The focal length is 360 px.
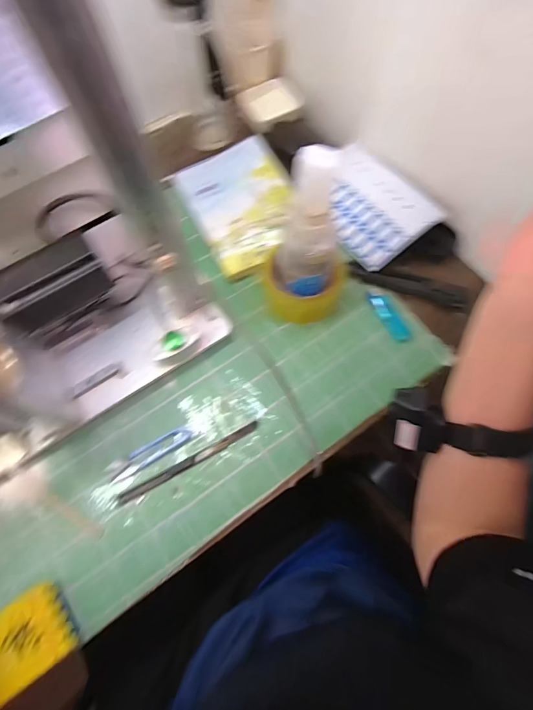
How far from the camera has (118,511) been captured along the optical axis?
39.6cm

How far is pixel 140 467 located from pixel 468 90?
531mm

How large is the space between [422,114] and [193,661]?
657 millimetres

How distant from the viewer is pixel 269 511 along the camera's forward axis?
0.497m

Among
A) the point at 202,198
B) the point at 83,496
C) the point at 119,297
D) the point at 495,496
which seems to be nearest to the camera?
the point at 495,496

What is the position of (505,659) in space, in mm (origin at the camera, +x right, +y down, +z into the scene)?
(139, 177, 212)

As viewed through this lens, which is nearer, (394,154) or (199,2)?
(199,2)

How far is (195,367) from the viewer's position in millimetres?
450

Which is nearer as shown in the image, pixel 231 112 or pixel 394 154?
pixel 394 154

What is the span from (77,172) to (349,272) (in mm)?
324

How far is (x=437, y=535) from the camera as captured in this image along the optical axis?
0.330 m

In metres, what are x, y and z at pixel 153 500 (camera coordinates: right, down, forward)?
(-0.124, 0.160, 0.401)

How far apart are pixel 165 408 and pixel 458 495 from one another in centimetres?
31.9

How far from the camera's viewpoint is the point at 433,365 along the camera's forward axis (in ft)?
1.411

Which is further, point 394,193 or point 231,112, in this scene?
point 231,112

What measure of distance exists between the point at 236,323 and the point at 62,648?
0.363m

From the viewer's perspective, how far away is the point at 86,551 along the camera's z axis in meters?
0.383

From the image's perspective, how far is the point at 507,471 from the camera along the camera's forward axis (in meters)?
0.307

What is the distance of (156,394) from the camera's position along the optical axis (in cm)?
44.0

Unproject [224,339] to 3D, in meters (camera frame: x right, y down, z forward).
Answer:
(-0.052, -0.019, 0.452)

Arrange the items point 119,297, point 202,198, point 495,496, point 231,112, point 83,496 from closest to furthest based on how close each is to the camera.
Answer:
1. point 495,496
2. point 83,496
3. point 119,297
4. point 202,198
5. point 231,112

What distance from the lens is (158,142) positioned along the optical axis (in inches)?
22.08

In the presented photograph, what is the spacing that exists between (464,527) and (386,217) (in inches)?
14.71
